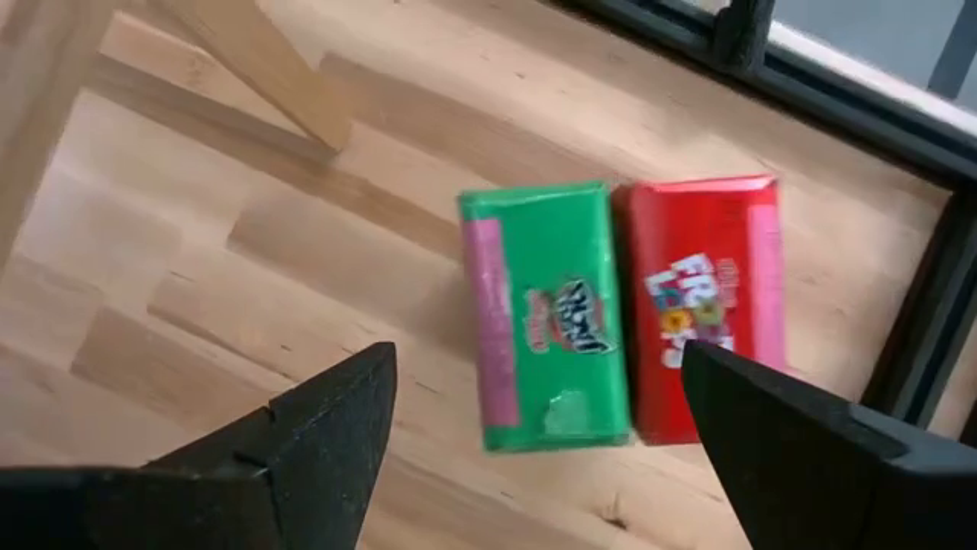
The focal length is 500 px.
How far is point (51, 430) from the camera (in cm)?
24.7
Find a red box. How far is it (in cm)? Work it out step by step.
Location: (696, 226)
Edge pixels: (628, 316), (782, 303)
Span in the image = √((782 - 628)² + (316 - 303)²) = 155 px
True span ≈ 4.1 cm
Depth = focal length × true span / span in the image = 500 × 4.1 / 155 = 13.2 cm
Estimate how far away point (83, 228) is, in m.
0.249
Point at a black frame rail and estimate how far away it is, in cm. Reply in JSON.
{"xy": [721, 40], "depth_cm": 23.5}
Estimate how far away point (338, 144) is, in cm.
24.6
